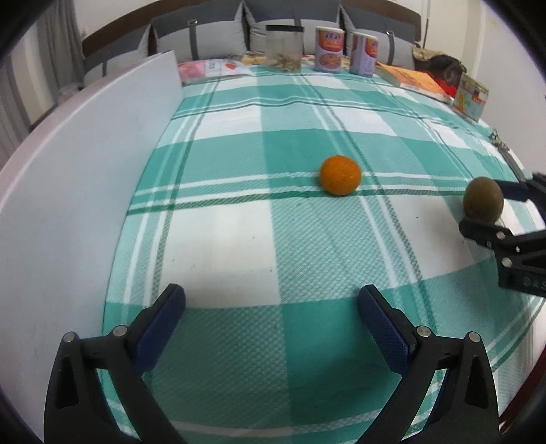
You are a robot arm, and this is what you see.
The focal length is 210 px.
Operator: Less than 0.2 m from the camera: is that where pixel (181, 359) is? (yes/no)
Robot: yes
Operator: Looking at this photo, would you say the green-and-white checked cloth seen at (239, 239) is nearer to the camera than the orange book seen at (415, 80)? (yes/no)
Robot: yes
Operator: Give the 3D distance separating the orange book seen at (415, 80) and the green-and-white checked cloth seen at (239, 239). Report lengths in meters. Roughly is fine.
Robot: about 0.62 m
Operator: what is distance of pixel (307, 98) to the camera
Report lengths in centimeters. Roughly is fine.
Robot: about 27 cm
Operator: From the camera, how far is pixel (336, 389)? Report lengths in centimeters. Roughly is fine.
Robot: about 8 cm
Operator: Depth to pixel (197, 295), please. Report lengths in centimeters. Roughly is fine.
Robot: about 11 cm
